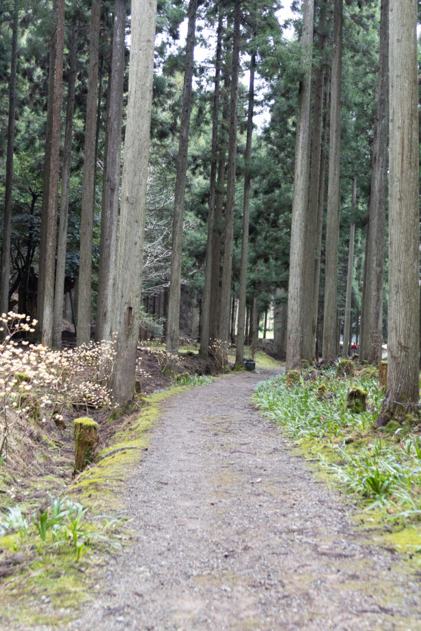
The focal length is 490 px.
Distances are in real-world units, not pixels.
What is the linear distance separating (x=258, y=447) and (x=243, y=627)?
3.89 m

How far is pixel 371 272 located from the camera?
15319 mm

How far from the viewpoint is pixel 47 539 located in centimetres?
304

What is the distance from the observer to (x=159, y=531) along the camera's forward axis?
11.0 feet

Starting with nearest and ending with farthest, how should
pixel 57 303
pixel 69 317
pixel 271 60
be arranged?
pixel 271 60 < pixel 57 303 < pixel 69 317

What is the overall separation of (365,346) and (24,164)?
616 inches

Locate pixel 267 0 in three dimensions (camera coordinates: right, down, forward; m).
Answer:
(1.73, -9.57, 14.81)

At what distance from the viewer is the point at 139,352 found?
16.9m

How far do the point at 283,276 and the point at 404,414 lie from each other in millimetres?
18884

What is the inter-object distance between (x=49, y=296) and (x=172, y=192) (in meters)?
12.1

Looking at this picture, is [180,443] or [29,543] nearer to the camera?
[29,543]

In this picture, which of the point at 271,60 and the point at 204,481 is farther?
the point at 271,60

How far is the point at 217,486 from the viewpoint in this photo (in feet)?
14.5

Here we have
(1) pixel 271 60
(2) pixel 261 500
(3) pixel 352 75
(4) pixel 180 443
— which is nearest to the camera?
(2) pixel 261 500

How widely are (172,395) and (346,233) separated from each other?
71.8ft

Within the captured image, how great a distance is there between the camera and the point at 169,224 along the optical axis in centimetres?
2300

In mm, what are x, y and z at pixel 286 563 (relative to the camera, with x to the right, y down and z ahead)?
(446, 1455, 2888)

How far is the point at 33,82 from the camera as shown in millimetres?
18503

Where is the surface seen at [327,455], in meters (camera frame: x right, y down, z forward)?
(1.28, 1.54, 5.40)

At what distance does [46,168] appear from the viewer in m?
15.7

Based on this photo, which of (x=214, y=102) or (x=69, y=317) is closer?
(x=214, y=102)

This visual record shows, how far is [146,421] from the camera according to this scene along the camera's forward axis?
7.32 meters

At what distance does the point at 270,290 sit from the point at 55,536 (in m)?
24.1
